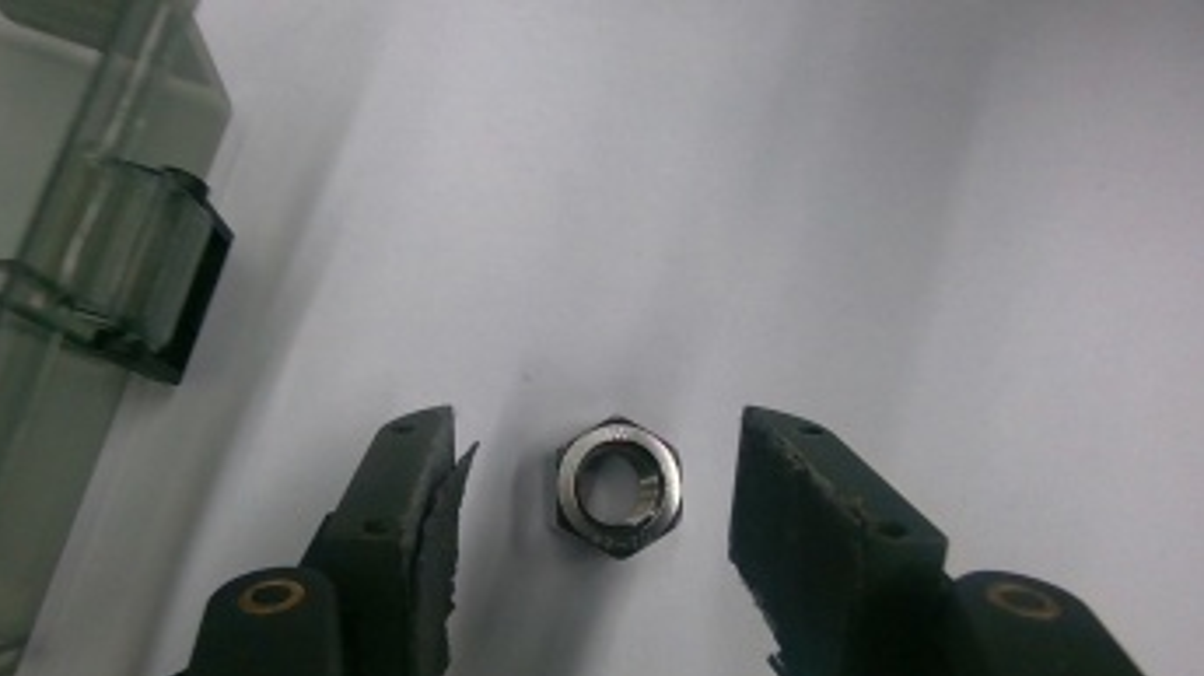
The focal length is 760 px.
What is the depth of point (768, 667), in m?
0.134
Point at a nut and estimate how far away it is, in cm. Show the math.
Position in the image: (617, 439)
Opposite edges: (619, 418), (619, 555)
Apparent size = 555 − 418 = 137 px
Real size ≈ 2.2 cm
Distance = focal length × real size ÷ apparent size = 760 × 2.2 ÷ 137 = 12.2 cm
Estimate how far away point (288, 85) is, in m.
0.136
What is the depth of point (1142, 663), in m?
0.145
